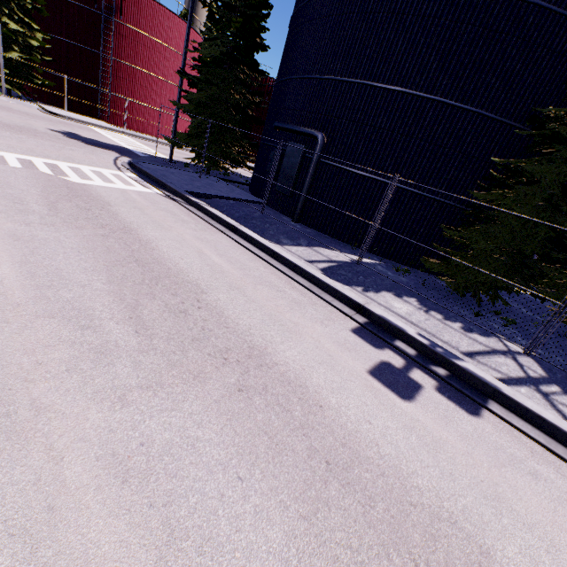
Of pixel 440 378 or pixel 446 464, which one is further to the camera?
pixel 440 378

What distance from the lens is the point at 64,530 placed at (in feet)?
6.49

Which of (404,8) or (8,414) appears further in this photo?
(404,8)

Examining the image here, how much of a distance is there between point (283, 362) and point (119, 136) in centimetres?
2772

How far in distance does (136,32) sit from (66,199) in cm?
3211

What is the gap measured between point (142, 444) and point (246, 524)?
3.83 feet

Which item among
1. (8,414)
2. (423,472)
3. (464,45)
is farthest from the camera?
(464,45)

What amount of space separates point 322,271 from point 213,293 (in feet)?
15.5

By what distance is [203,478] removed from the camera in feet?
8.32

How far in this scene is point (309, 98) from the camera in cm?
1279

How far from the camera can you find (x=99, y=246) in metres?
5.79

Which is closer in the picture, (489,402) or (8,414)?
(8,414)

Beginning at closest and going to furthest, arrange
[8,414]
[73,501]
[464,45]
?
[73,501] < [8,414] < [464,45]

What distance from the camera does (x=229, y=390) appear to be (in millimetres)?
3518

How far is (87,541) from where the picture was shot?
1.96 metres

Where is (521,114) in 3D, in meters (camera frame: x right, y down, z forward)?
(8.42, -5.98, 10.04)

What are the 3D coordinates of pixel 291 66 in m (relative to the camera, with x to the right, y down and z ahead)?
(0.37, -10.72, 13.98)

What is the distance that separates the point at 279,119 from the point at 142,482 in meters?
15.9

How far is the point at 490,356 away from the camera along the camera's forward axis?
6.98 metres

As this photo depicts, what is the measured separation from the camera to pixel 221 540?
2186 millimetres

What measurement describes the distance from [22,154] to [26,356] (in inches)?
434

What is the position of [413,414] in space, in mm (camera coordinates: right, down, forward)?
(1901, 1914, 4152)

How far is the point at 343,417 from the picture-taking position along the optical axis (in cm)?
368
